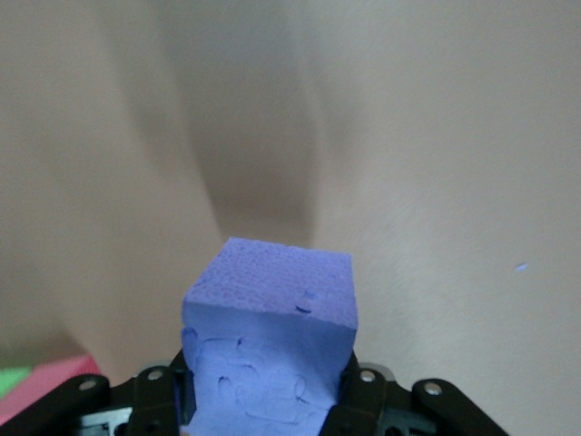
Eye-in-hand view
For my depth test, please say which of pixel [244, 272] and pixel [517, 328] is the farther object. Answer: Pixel [517, 328]
i need the depth for pixel [418, 92] Answer: 8.1 inches
Now determine: pixel [71, 322] or pixel [492, 295], which is farther from the camera? Answer: Pixel [71, 322]
How far does pixel [361, 333] lie from the point of view of this shot? Answer: 10.2 inches
How far does pixel [186, 146] lie from the point of view of this shot? Answer: 9.1 inches
